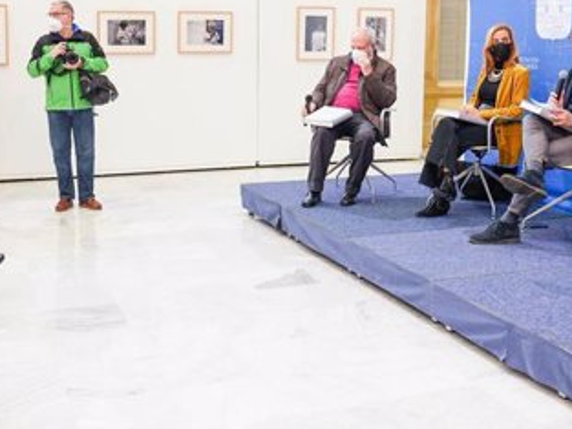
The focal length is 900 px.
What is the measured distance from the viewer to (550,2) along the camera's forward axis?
21.2 ft

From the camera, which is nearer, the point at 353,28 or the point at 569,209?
the point at 569,209

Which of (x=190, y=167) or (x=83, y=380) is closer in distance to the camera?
(x=83, y=380)

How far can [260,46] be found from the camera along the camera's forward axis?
9.53 m

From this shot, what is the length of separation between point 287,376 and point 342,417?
0.46 metres

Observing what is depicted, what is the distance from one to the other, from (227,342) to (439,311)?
108 centimetres

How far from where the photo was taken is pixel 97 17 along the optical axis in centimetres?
882

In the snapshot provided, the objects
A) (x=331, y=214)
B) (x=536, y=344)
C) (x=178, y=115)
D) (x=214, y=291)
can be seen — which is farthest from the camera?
(x=178, y=115)

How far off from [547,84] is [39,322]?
160 inches

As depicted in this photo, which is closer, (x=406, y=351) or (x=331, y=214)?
(x=406, y=351)

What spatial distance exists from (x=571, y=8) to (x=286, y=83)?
3.97 metres

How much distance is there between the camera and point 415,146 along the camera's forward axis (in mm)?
10434

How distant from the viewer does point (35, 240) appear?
6439mm

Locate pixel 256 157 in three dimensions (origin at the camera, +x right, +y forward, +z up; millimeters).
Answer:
(-319, 9729, 619)

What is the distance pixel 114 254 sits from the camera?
604 cm

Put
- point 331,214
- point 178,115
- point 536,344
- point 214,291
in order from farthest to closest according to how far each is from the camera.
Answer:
point 178,115
point 331,214
point 214,291
point 536,344

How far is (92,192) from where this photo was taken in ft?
24.6

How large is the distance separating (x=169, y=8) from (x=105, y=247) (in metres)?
3.70

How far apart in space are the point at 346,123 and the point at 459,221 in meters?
1.22

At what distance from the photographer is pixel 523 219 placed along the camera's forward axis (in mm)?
5619

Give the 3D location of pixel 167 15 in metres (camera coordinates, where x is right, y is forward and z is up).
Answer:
(-1.22, 9.10, 2.04)

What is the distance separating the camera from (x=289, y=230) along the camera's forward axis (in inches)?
256

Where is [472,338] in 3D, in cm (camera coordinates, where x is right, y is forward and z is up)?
(88, 430, -59)
